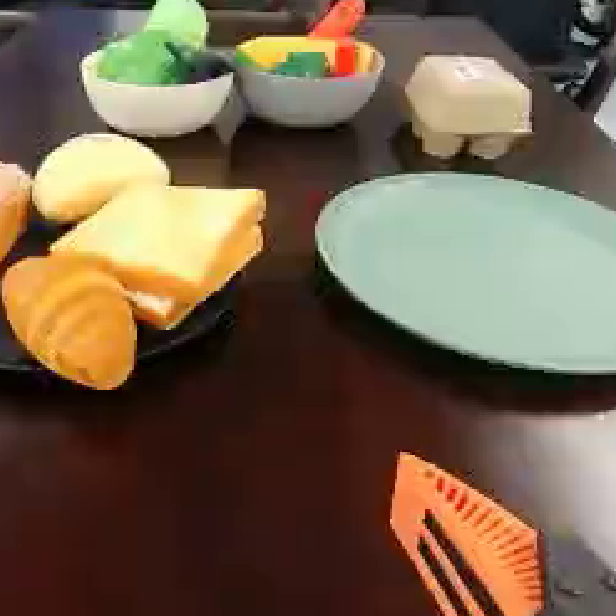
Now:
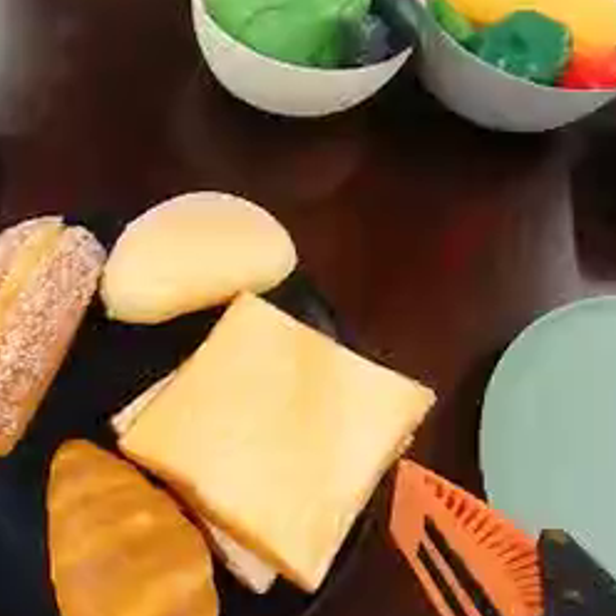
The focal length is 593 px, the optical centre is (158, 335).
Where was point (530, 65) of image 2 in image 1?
[306, 72]
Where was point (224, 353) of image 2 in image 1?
[120, 203]
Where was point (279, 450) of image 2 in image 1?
[162, 231]
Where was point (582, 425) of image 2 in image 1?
[393, 234]
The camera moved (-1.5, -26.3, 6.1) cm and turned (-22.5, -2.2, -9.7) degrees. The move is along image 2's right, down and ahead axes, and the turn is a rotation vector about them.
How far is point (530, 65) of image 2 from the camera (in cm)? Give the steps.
Match in image 1: (306, 72)
Lens distortion: small
Corrected for the turn = (306, 72) rotated by (22.5, 2.2, 9.7) degrees = (462, -247)
Parallax in y = -247 - 65 = -312 px
Pixels from centre = -247 - 335 = -582 px
Depth = (focal length * move down - pixels from centre * move ahead) / parallax = (593 * (-26.3) - (-582) * 6.1) / (-312) = (-15595.9 - (-3550.2)) / (-312) = -12045.7 / (-312) = 38.6 cm
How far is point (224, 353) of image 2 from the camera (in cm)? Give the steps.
Match in image 1: (120, 203)
Lens distortion: small
Corrected for the turn = (120, 203) rotated by (22.5, 2.2, 9.7) degrees = (188, -83)
Parallax in y = -83 - 353 = -436 px
Pixels from centre = -83 - 335 = -418 px
Depth = (focal length * move down - pixels from centre * move ahead) / parallax = (593 * (-26.3) - (-418) * 6.1) / (-436) = (-15595.9 - (-2549.8)) / (-436) = -13046.1 / (-436) = 29.9 cm
